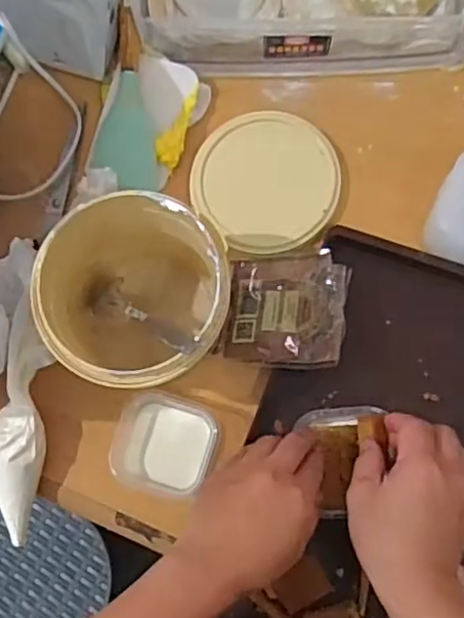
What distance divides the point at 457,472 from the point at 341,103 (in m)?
0.34

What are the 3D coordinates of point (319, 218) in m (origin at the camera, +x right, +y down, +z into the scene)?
(0.070, -0.072, 0.550)

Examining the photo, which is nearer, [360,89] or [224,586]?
[224,586]

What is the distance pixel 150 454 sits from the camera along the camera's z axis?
509 millimetres

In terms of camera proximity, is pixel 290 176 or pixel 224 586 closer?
pixel 224 586

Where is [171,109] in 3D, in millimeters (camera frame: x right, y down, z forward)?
(-54, -170, 569)

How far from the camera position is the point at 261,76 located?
59.8 centimetres

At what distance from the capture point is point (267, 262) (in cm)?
54.2

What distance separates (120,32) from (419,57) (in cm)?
25.6

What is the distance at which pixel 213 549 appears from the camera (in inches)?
14.84

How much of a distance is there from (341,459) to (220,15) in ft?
1.23

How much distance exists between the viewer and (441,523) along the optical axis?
379mm

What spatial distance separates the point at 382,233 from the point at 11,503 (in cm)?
37.7

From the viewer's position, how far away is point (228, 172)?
570mm

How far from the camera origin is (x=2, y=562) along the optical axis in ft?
2.52

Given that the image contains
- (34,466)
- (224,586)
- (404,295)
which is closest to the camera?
(224,586)

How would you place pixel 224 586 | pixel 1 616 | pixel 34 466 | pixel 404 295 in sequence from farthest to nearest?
pixel 1 616, pixel 404 295, pixel 34 466, pixel 224 586

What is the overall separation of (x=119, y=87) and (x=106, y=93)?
0.02m

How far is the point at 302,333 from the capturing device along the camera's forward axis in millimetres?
517

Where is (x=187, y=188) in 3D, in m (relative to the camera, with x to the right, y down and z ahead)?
(-0.039, -0.102, 0.565)

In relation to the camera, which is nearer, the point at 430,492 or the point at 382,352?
the point at 430,492

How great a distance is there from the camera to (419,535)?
37.9 centimetres

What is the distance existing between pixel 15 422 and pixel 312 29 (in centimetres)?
39.8
